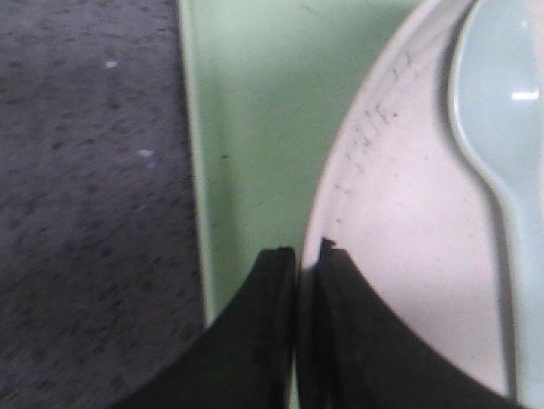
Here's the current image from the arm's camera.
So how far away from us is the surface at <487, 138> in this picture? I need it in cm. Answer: 15.2 cm
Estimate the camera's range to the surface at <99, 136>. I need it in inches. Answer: 7.9 in
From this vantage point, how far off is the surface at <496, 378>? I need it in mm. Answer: 163 mm
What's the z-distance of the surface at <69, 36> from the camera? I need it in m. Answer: 0.203 m
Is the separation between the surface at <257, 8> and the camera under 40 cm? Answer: Yes
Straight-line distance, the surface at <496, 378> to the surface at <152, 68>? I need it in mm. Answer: 159 mm
